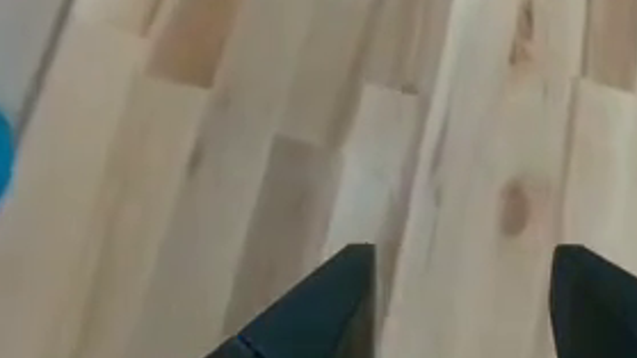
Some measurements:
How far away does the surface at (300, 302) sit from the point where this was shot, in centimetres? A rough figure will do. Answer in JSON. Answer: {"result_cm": 9}
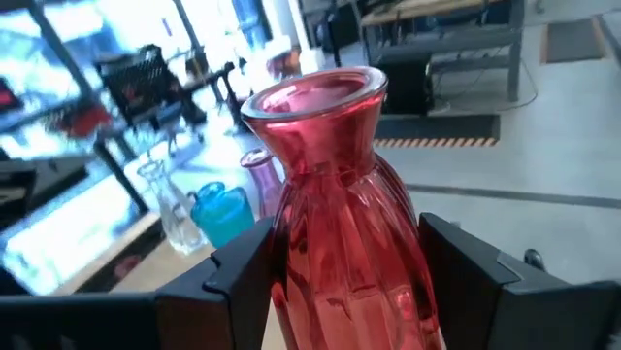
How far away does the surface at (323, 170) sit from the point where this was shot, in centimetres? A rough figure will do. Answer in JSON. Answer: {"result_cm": 8}
